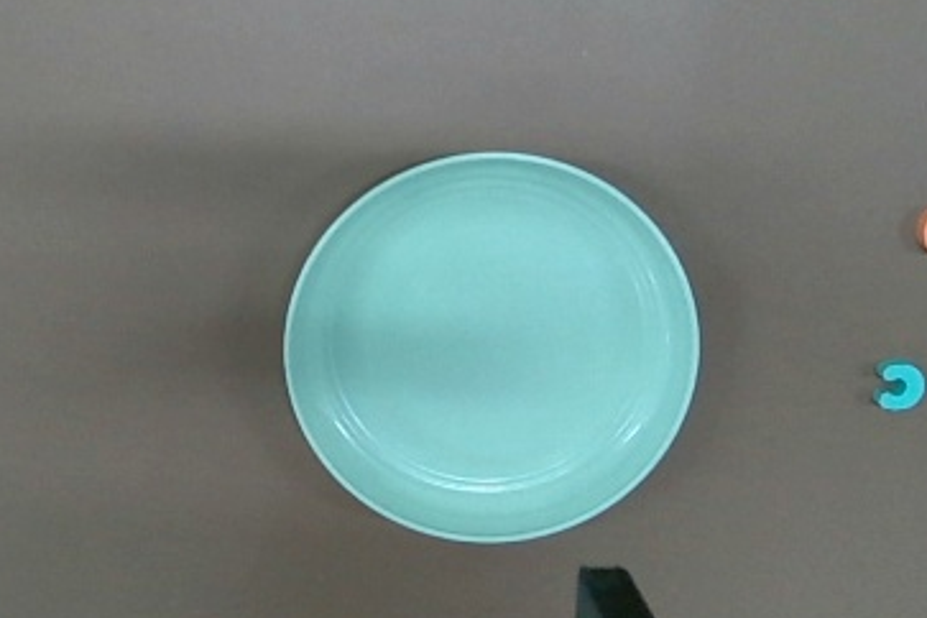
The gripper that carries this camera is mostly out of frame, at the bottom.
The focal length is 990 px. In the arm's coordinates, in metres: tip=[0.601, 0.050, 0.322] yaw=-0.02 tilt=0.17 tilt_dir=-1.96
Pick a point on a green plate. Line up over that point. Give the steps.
Green plate: pixel (491, 325)
Where the gripper would land: (366, 192)
Offset right in the picture ≈ 0.059 m
Offset up in the picture ≈ -0.073 m
Picture right, in the arm's axes = (cos(yaw), sin(yaw)) = (cos(-0.02), sin(-0.02)) = (1.000, -0.020)
Picture up, in the arm's axes = (-sin(yaw), cos(yaw)) = (0.020, 1.000)
Move = offset right × picture right + offset up × picture up = 0.059 × (1.000, -0.020) + (-0.073) × (0.020, 1.000) = (0.058, -0.074) m
New position = tip + move = (0.601, 0.050) + (0.058, -0.074) = (0.659, -0.024) m
Length of the move = √(0.058² + (-0.074)²) = 0.094 m
Lined up before moving (within 0.02 m)? 0.094 ≥ 0.02, so no
